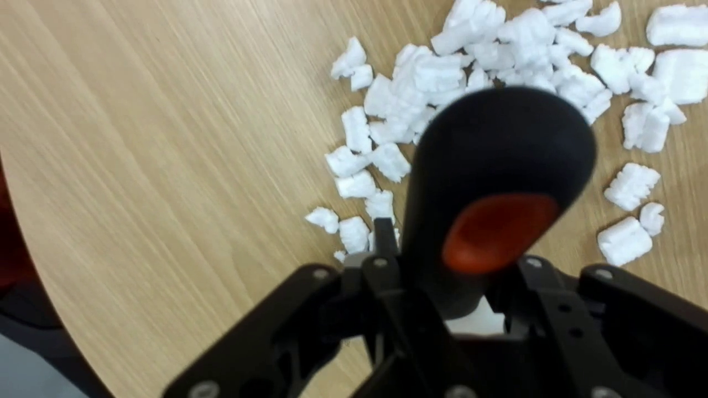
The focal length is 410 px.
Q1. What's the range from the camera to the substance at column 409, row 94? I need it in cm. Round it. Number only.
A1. 25

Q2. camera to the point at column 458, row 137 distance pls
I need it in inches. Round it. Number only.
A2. 3

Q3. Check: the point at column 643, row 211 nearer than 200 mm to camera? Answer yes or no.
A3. No

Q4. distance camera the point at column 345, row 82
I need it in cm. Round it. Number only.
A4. 25

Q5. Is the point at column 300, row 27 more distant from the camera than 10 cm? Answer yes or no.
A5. Yes

